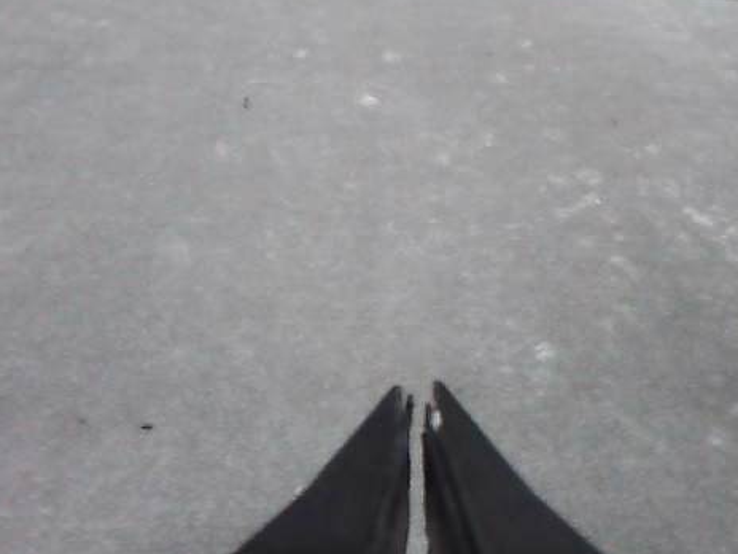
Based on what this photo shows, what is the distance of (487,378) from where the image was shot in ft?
0.929

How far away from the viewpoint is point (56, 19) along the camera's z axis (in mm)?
546

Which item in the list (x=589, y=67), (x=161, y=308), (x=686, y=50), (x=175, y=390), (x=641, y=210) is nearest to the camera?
(x=175, y=390)

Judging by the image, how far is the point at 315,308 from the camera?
31.1cm

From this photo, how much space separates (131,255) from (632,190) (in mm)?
266

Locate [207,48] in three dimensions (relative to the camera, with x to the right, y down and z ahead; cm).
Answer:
(-11.6, -16.4, 52.0)

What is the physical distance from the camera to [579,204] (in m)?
0.383

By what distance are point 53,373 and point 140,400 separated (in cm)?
3.6

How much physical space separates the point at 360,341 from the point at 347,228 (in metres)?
0.079

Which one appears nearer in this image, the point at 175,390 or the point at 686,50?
the point at 175,390

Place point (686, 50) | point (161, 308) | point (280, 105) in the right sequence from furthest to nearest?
point (686, 50)
point (280, 105)
point (161, 308)

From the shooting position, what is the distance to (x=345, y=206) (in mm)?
373

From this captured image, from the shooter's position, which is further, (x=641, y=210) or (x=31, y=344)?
(x=641, y=210)

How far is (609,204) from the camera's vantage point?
38.4cm

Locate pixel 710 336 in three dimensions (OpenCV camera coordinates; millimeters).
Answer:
(147, 26, 307)

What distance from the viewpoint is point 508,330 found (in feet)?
1.002

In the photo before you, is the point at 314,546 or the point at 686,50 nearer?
the point at 314,546

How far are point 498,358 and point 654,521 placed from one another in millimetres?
83

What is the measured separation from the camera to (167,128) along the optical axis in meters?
0.427

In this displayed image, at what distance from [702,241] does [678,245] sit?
0.048 ft

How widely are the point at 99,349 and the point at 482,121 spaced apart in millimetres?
274

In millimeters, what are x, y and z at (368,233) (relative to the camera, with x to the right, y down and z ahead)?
(0, -22, 355)

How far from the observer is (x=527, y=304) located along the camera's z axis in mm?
318
